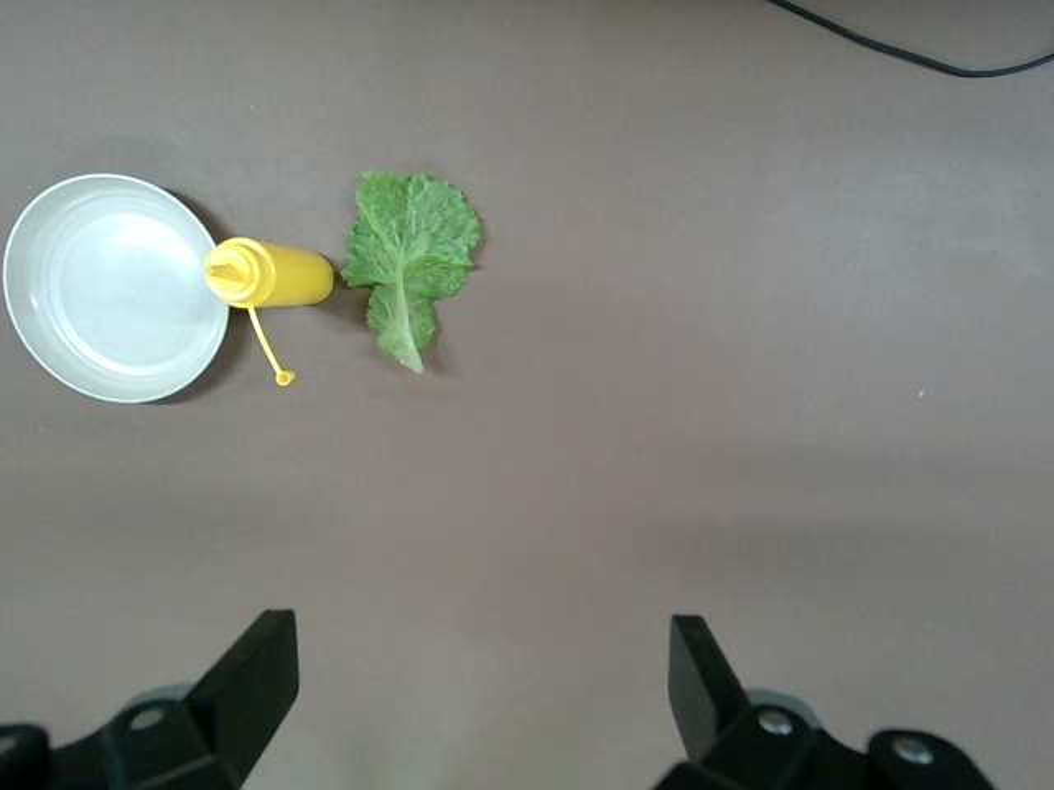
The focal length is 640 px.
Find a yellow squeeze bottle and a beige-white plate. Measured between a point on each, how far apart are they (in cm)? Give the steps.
Yellow squeeze bottle: pixel (270, 272), depth ≈ 44.0 cm
Beige-white plate: pixel (111, 288), depth ≈ 57.3 cm
Offset in the image plane ≈ 20.1 cm
Depth offset = 57.3 − 44.0 = 13.3 cm
Straight-line distance = √(offset in the image plane² + depth offset²) = √(20.1² + 13.3²) = 24.1 cm
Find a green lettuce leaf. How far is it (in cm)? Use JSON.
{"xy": [409, 247], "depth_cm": 54.9}
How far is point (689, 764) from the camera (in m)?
0.088
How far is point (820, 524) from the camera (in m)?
0.602
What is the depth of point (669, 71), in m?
0.538
